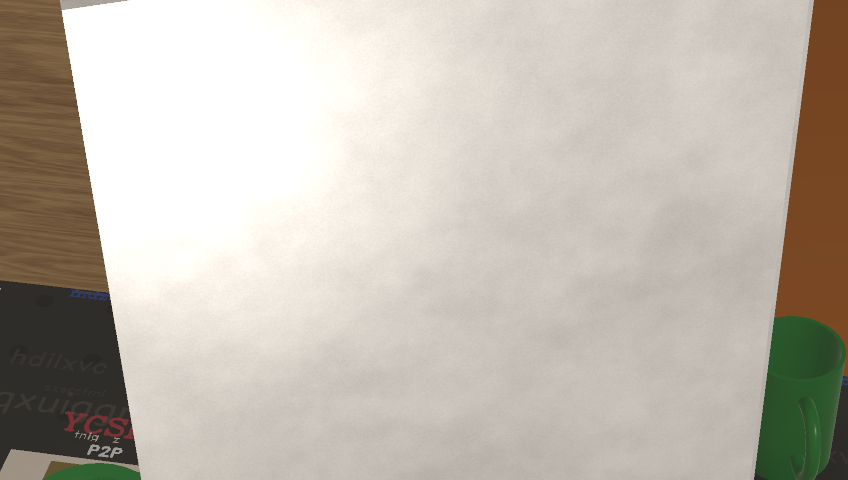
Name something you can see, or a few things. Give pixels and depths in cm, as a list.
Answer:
- mug (800, 402): 129.2 cm

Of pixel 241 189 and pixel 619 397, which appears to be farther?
pixel 619 397

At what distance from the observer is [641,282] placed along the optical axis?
84.6 cm

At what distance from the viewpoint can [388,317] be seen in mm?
824

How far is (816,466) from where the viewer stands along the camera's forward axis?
128.6cm

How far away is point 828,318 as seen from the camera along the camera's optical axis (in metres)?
2.828

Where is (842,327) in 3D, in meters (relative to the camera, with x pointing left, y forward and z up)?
(-0.610, 2.812, -0.128)

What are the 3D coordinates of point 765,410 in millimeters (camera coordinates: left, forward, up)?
(-233, 1314, -116)

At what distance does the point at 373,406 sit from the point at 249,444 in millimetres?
57

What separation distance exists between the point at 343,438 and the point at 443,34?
0.213 metres

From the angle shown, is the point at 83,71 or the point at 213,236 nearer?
the point at 83,71

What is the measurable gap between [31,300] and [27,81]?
1045 millimetres

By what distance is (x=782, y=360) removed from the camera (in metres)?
1.359

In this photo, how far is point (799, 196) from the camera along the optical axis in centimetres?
304.9

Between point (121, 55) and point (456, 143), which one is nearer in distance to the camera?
point (121, 55)

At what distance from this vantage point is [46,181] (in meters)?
2.612

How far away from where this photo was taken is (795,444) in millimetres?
1323

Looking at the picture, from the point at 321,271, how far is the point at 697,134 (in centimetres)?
16.6
